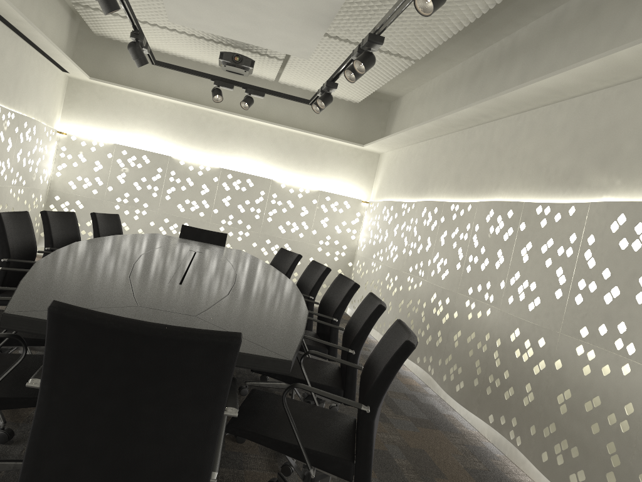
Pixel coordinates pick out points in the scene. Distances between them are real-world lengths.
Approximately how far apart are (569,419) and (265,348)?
1671mm

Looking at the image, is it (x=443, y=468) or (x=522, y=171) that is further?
(x=522, y=171)

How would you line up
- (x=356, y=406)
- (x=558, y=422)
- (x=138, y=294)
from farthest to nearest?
1. (x=558, y=422)
2. (x=138, y=294)
3. (x=356, y=406)

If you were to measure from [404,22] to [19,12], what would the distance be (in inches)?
107

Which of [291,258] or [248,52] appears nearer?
[291,258]

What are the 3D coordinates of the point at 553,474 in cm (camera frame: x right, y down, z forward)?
(106, 106, 252)

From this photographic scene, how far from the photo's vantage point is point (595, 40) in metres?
3.04

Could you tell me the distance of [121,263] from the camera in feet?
8.39

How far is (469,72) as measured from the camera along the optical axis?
15.3 feet

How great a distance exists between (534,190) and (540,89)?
589mm

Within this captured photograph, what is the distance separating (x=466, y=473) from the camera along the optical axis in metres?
2.69

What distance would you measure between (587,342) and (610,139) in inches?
40.0

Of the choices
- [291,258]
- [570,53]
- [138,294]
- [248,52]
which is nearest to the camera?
[138,294]

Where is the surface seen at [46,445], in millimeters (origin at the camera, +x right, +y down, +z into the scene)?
(-605, 451, 1226)

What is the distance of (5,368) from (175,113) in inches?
202

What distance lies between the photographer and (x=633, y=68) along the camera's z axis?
252 cm

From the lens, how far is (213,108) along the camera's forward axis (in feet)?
20.6

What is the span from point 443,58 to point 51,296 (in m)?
4.14

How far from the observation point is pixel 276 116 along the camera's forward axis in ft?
21.8

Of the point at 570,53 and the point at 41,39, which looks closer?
the point at 570,53

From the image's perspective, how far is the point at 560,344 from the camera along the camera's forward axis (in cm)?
269

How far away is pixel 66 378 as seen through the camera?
48.0 inches

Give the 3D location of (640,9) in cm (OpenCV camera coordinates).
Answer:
(157, -113, 273)
